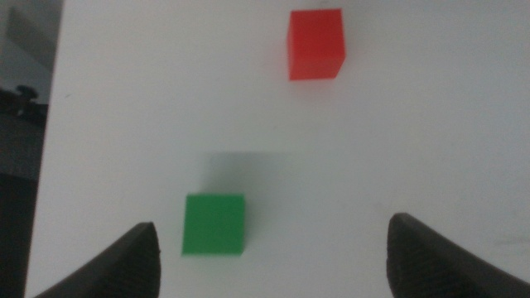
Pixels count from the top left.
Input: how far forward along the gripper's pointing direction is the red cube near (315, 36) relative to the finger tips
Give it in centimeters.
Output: 26.5 centimeters
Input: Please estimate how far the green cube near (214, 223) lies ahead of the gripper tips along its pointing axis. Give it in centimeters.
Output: 16.9 centimeters
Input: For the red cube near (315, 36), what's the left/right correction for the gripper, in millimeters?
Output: right 44 millimeters
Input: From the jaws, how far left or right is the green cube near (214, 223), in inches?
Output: left 1.8 inches
